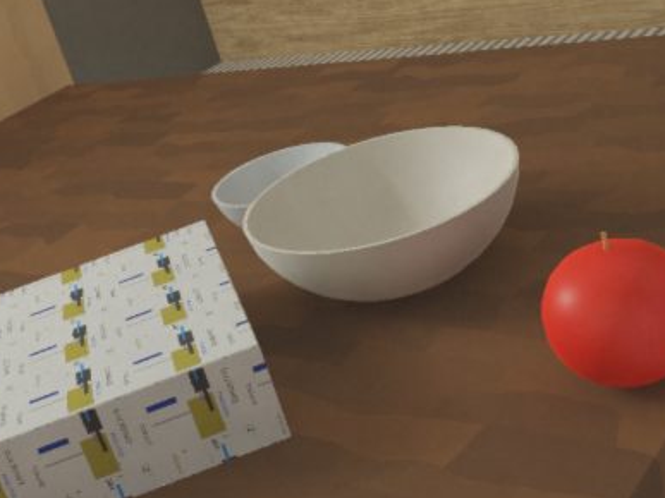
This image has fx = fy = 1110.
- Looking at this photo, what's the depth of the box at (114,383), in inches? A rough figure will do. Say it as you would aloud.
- twenty-four inches
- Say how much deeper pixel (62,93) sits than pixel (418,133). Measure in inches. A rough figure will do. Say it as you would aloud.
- thirty-one inches
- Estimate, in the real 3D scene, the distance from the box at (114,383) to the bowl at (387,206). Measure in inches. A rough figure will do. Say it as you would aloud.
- twelve inches
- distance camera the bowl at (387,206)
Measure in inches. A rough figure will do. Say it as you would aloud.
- thirty-three inches
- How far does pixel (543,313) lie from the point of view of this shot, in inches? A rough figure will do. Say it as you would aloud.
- twenty-three inches
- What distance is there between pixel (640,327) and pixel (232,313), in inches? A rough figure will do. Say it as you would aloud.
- nine inches
